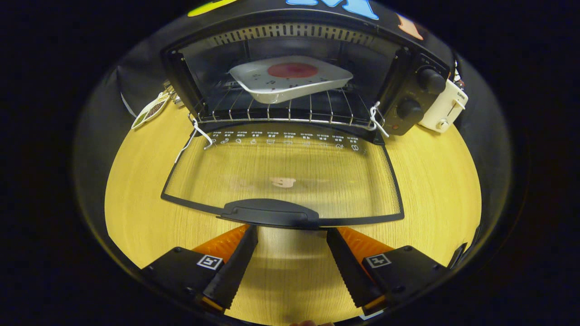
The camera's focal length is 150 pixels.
Q: Judging from the image, how far is the knobs at column 410, row 110 from the lowered door at column 281, row 172?
A: 19.4 centimetres
Q: Compute the depth of the lowered door at column 281, row 172 in camera coordinates.
A: 17.8 centimetres
Q: which is deeper pixel column 212, row 229 or pixel column 360, row 185
A: pixel column 360, row 185
Q: Distance, pixel column 402, row 93 to pixel column 306, row 174?
A: 16.9 centimetres
Q: In this picture, how far from the camera is the knobs at column 410, row 110?
A: 12.6 centimetres
Q: What is the distance between the camera and pixel column 351, row 169?
A: 18.1 centimetres
Q: Now find how far pixel column 360, row 185 is from pixel column 212, row 229.
A: 19.2 centimetres
Q: Which one is closer up, pixel column 306, row 174 or pixel column 367, row 142?
A: pixel column 306, row 174
